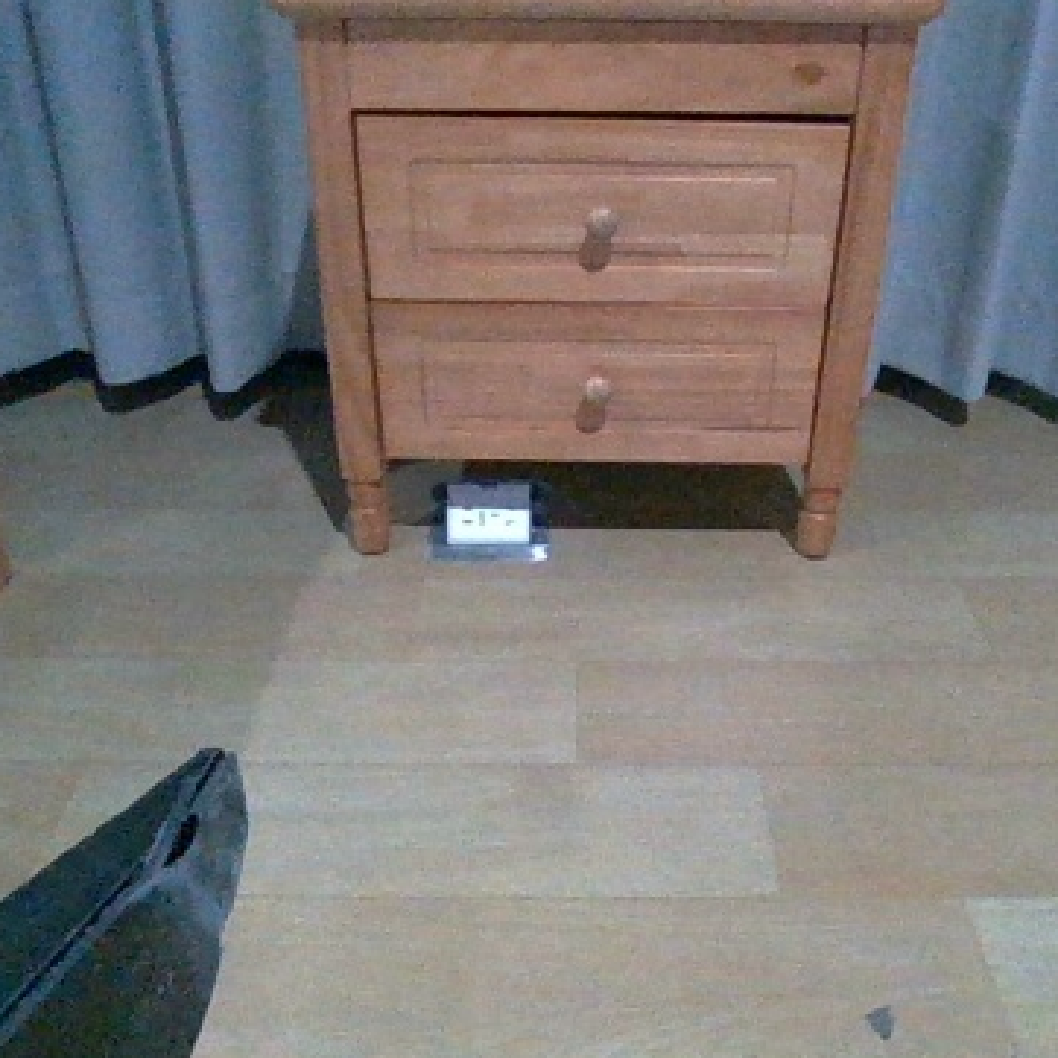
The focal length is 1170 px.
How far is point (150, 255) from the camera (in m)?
1.21
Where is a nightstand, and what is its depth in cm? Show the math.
Position in the image: (609, 162)
Endpoints: (316, 242), (883, 249)
Size in the image = √((883 − 316)² + (249 − 242)²) = 567 px
Physical size ≈ 44.2 cm
Depth = focal length × physical size ÷ size in the image = 1170 × 44.2 ÷ 567 = 91.2 cm
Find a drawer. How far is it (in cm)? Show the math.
Position in the image: (486, 206)
Endpoints: (365, 206), (838, 214)
Size in the image = √((838 − 365)² + (214 − 206)²) = 473 px
Physical size ≈ 36.5 cm
Depth = focal length × physical size ÷ size in the image = 1170 × 36.5 ÷ 473 = 90.3 cm
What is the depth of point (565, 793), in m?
0.85
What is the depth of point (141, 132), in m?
1.15
